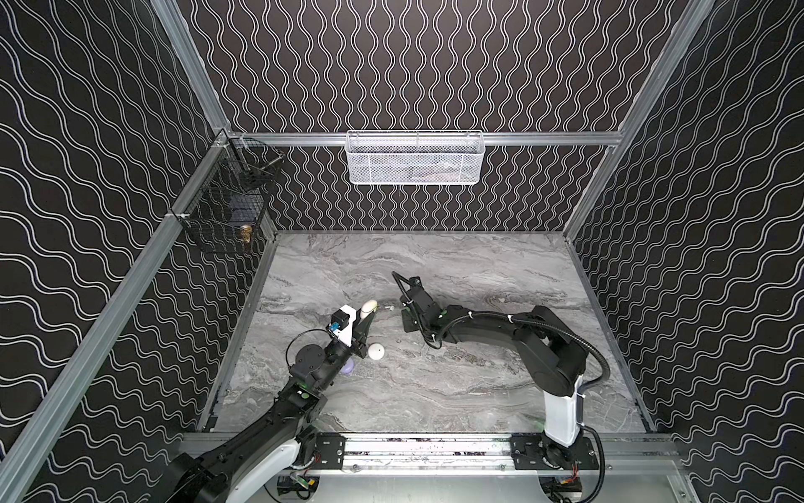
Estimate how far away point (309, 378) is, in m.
0.600
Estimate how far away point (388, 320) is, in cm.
99.7
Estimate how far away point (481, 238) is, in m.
1.218
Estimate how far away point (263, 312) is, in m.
1.008
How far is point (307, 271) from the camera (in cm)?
112.2
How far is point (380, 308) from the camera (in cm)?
101.9
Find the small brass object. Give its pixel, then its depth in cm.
(246, 229), 83.8 cm
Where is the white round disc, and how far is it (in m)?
(376, 351), 0.904 m
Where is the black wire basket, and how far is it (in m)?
(230, 200), 0.924 m
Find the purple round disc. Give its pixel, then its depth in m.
(348, 367), 0.878 m
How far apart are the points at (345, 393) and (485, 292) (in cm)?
54.7
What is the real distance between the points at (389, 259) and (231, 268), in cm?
52.6
